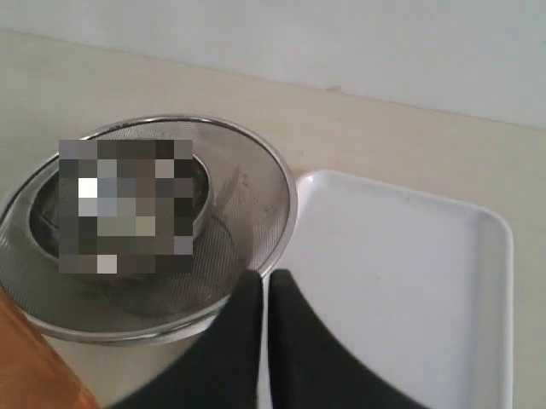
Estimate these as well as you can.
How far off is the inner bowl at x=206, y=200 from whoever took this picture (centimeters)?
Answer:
31.5
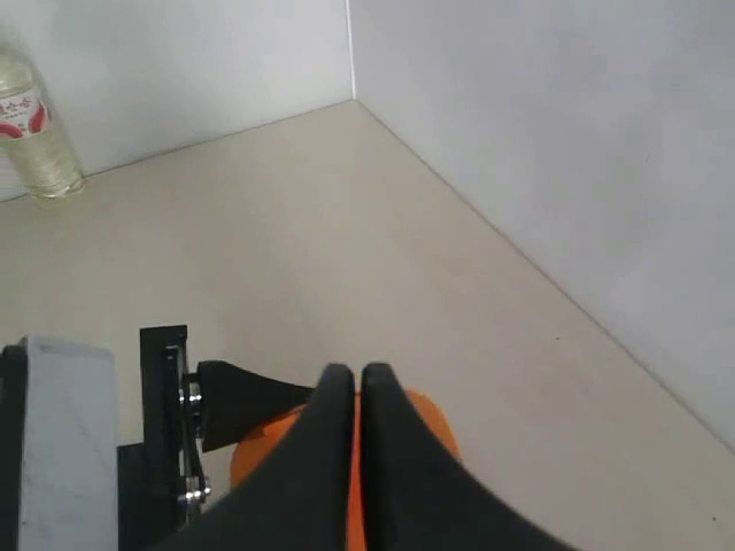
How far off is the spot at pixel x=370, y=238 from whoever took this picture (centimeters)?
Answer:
60.7
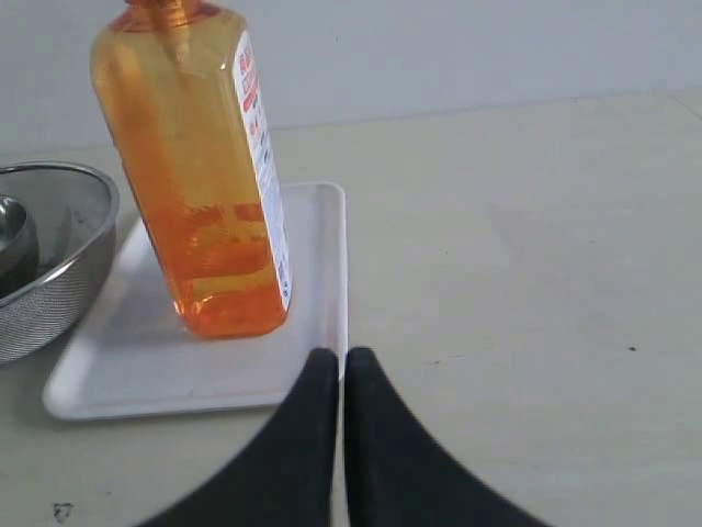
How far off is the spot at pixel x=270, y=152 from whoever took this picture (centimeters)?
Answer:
35.4
